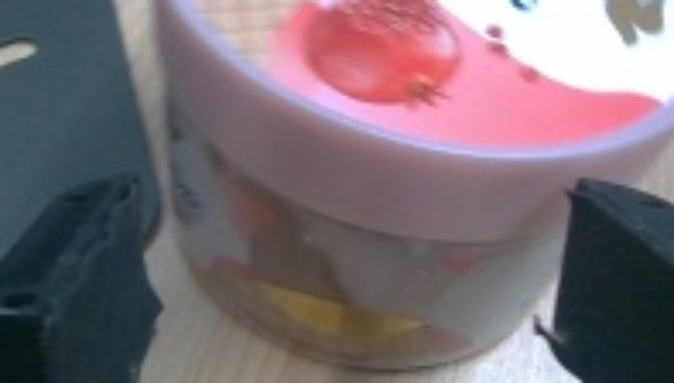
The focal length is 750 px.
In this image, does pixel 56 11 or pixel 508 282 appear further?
pixel 56 11

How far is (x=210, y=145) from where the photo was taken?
116 millimetres

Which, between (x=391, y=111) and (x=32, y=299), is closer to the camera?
(x=32, y=299)

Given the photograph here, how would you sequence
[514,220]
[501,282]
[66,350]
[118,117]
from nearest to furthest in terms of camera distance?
[66,350] → [514,220] → [501,282] → [118,117]

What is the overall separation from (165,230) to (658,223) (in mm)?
109

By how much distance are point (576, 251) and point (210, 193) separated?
0.06 meters

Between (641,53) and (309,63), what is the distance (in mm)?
51

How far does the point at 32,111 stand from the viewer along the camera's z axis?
0.583 feet

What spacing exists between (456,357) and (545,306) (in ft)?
0.09

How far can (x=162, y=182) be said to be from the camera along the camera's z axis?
17.3 centimetres

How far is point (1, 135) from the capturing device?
0.17 metres

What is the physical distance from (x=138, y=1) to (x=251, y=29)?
11.6cm

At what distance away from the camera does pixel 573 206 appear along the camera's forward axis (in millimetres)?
94

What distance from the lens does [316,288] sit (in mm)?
129

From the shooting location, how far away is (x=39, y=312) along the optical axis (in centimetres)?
6.7

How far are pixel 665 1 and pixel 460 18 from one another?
0.04 m

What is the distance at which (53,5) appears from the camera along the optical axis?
20.1 centimetres

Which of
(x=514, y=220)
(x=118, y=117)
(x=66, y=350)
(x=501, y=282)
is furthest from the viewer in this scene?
(x=118, y=117)

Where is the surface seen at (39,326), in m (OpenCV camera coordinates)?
(-0.028, 0.013, 0.067)

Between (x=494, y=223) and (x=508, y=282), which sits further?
(x=508, y=282)

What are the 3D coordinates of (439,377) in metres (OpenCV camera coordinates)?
(0.021, 0.038, 0.154)

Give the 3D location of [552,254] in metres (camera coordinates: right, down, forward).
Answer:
(0.037, 0.011, 0.130)

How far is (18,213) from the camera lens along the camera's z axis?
160 millimetres
